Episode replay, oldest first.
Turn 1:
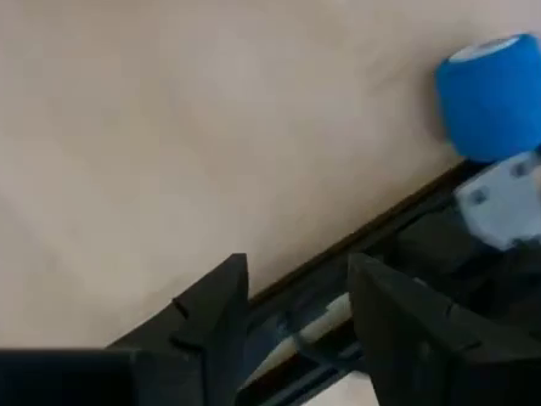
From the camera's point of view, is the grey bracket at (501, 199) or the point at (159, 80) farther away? The grey bracket at (501, 199)
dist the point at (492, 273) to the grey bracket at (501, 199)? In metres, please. About 0.073 m
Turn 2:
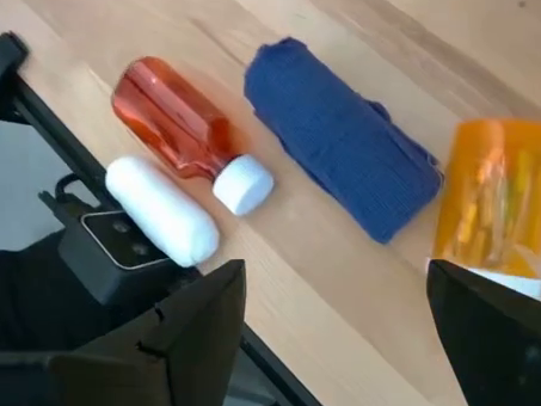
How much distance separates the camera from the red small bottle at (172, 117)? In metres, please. About 0.230 m
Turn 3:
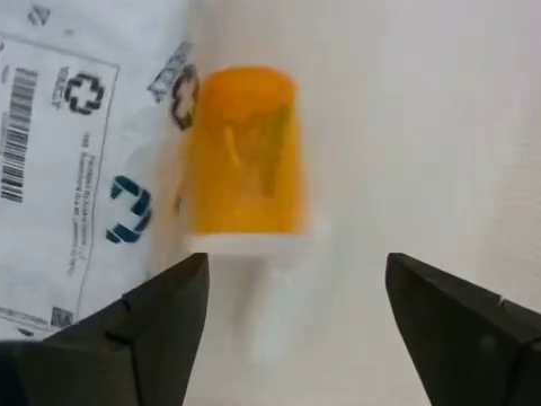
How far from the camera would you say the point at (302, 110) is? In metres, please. About 0.184 m
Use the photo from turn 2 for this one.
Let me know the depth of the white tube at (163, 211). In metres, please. About 0.226 m
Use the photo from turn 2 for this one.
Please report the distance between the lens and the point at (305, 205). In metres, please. About 0.223 m
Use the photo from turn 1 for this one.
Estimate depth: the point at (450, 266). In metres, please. About 0.196 m
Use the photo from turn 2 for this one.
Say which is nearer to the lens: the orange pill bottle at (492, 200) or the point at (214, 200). The orange pill bottle at (492, 200)
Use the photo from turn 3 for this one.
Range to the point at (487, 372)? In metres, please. About 0.066 m
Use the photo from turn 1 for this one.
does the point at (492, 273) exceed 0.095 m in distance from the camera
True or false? True
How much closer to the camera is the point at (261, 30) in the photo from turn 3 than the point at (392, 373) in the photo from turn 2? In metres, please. 0.033 m
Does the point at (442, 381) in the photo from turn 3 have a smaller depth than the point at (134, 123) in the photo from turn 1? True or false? True
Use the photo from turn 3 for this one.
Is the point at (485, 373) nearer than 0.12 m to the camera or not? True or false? True
